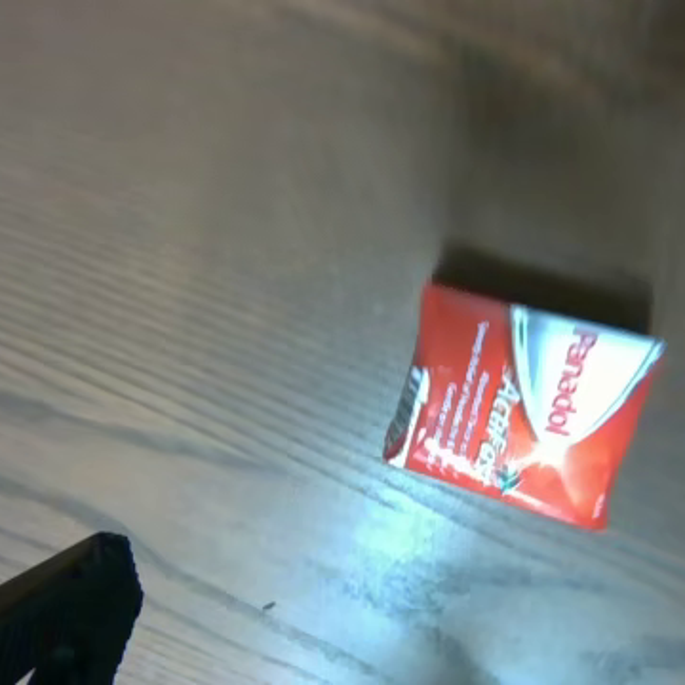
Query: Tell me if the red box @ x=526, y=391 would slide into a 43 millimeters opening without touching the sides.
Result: no
